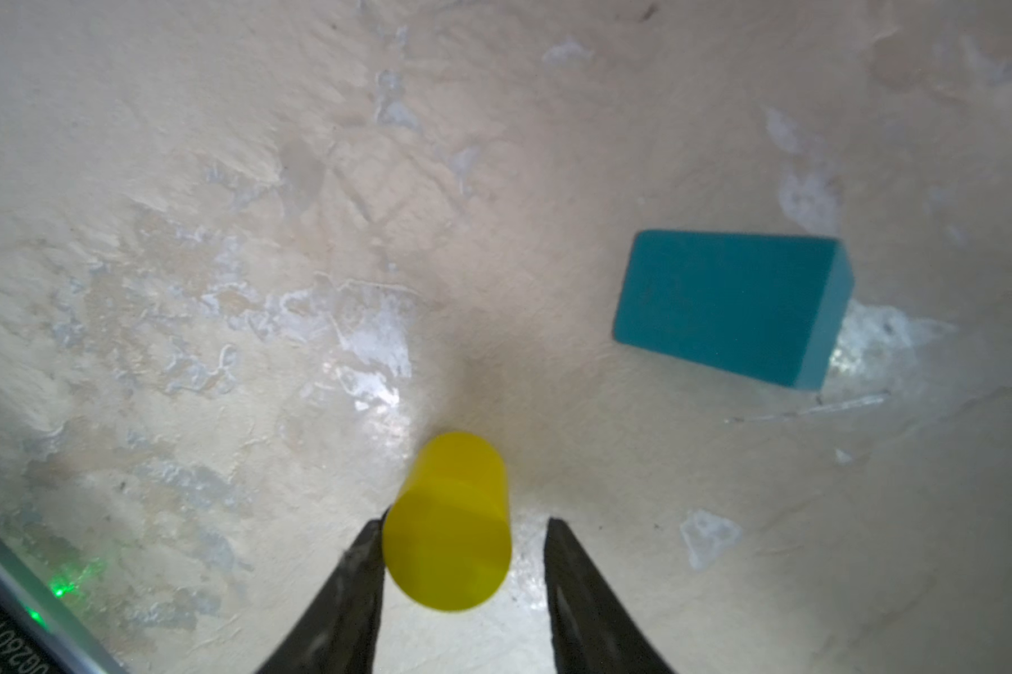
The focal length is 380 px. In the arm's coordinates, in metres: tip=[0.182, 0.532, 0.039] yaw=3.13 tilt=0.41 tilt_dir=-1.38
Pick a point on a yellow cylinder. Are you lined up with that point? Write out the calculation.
Yellow cylinder: pixel (447, 520)
Where the gripper would land: (462, 549)
Gap right in the image ≈ -0.002 m
Gap up in the image ≈ 0.012 m
Image right, in the arm's axes = (cos(yaw), sin(yaw)) = (cos(3.13), sin(3.13)) = (-1.000, 0.012)
Image up, in the arm's axes = (-sin(yaw), cos(yaw)) = (-0.012, -1.000)
Move = gap right × image right + gap up × image up = -0.002 × (-1.000, 0.012) + 0.012 × (-0.012, -1.000) = (0.002, -0.012) m
New position = tip + move = (0.182, 0.532) + (0.002, -0.012) = (0.184, 0.520) m
Length of the move = √(0.002² + (-0.012)²) = 0.012 m
Lined up (within 0.02 m)? 0.012 < 0.02, so yes
